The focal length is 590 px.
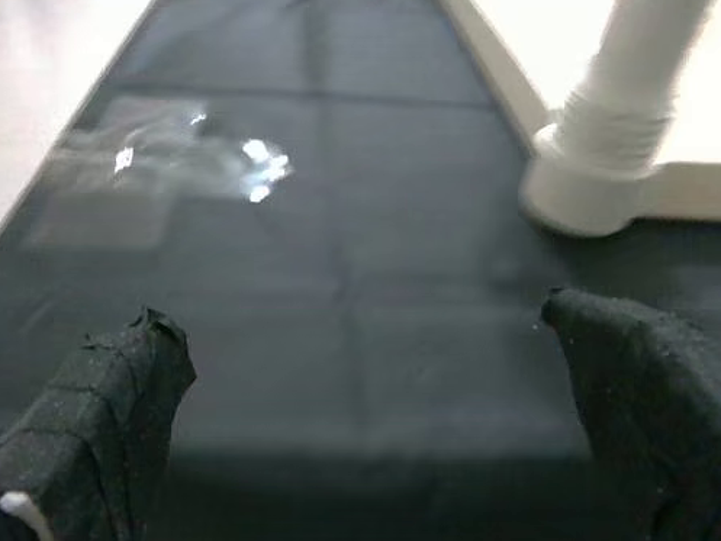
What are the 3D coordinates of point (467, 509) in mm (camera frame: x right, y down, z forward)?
(32, 71, 176)

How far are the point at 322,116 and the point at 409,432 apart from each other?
0.619 feet

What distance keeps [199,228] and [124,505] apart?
0.163 meters

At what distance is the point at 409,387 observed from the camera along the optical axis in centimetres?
18.0

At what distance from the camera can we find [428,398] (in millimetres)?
178

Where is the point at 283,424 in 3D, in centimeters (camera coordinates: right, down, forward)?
(-2.2, 4.4, 16.7)

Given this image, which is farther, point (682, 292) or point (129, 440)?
point (682, 292)

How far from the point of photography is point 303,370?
0.181 metres

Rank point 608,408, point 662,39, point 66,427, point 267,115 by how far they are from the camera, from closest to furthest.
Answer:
point 66,427 < point 608,408 < point 662,39 < point 267,115

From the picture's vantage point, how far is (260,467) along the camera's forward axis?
162 millimetres

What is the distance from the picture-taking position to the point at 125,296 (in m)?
0.196

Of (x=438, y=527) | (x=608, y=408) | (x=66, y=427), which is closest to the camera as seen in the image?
(x=66, y=427)

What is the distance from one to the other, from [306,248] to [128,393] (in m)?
0.151

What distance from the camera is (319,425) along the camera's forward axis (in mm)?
169

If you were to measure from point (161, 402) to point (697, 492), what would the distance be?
7.1 centimetres

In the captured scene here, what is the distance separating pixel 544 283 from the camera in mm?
226

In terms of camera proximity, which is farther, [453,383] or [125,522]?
[453,383]

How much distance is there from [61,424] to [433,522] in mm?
138

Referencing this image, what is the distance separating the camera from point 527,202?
26.4cm

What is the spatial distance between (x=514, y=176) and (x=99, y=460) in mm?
246

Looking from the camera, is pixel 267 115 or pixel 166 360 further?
pixel 267 115

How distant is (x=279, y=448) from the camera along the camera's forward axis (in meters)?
0.163

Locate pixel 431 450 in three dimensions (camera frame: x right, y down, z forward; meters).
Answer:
(0.021, 0.053, 0.172)
